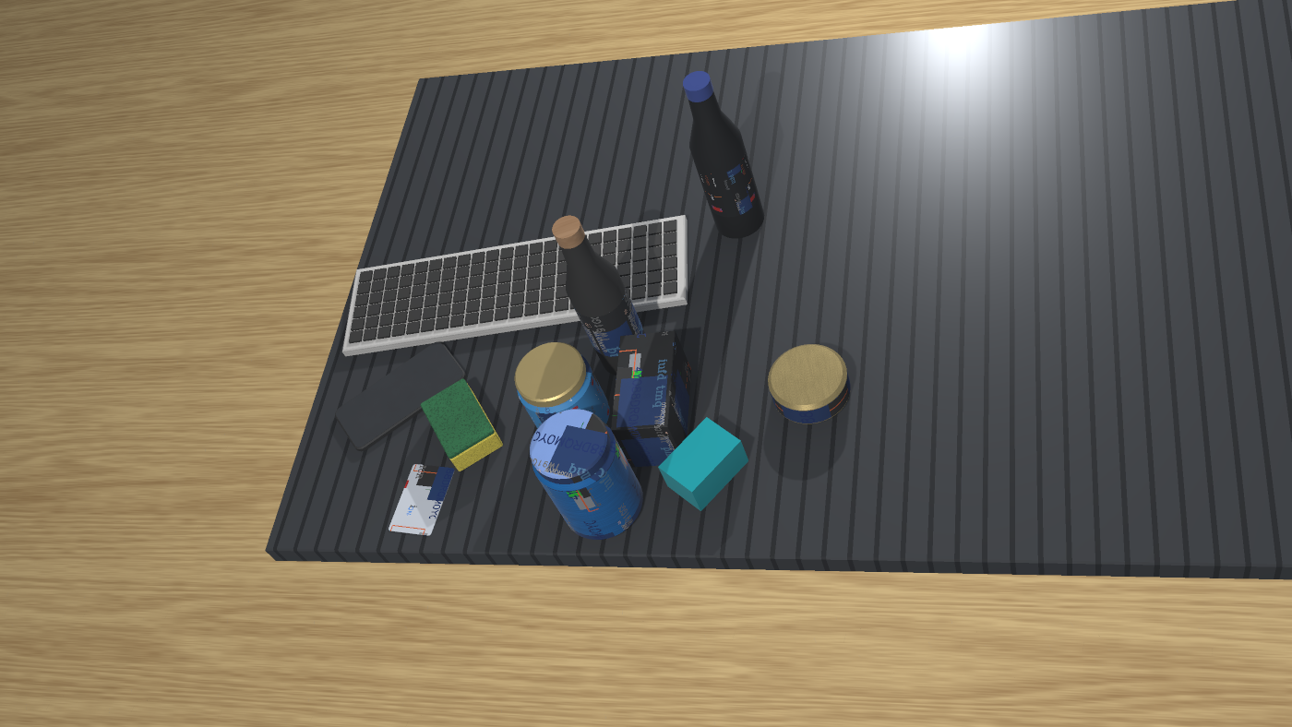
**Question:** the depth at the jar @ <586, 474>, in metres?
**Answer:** about 1.34 m

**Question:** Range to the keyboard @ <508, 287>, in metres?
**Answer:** about 1.66 m

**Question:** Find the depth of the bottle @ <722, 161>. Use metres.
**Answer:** about 1.53 m

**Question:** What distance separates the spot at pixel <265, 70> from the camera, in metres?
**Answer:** about 3.36 m

